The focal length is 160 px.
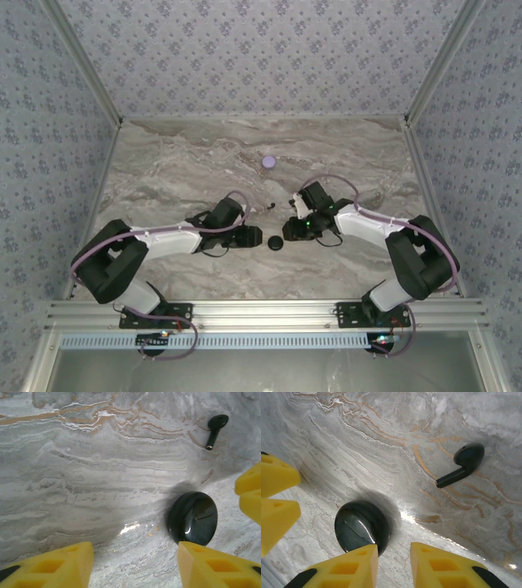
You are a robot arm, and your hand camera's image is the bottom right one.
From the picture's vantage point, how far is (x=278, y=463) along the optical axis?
151 mm

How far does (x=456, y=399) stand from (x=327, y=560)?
107 millimetres

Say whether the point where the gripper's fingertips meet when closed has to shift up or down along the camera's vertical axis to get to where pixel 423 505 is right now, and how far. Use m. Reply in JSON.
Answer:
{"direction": "up", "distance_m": 0.025}

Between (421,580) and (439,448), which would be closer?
(421,580)

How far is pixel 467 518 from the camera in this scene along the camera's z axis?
98mm

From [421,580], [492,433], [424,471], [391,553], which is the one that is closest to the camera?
[421,580]

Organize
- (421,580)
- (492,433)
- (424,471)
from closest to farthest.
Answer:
(421,580) → (492,433) → (424,471)

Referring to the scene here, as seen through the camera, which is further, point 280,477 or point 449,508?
point 280,477

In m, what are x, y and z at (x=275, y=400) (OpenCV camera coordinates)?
(-0.125, -0.095, 0.169)

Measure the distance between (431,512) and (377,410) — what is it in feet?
0.266

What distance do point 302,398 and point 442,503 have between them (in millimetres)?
158

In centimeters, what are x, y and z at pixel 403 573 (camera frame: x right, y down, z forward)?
(0.9, 6.8, 12.9)

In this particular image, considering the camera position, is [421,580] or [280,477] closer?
[421,580]

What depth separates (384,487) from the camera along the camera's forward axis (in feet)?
0.403

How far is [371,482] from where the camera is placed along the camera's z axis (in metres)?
0.128

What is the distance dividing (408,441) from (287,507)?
0.321 feet

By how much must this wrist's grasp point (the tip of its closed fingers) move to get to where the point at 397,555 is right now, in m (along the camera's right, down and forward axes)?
(0.003, 0.018, 0.036)

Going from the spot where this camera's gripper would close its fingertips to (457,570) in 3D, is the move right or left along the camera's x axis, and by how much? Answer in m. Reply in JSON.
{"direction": "right", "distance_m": 0.025}

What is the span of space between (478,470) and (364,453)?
8.2cm

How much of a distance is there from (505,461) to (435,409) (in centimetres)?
4.9

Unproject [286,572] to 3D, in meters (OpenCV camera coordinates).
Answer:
(-0.156, 0.121, 0.232)

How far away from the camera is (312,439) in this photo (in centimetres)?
15.2

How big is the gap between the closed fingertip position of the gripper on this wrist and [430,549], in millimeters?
23

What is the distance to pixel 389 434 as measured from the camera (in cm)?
11.2

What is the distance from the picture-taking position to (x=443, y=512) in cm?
10.4

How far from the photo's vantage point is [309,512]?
176 millimetres

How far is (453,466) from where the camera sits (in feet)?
0.315
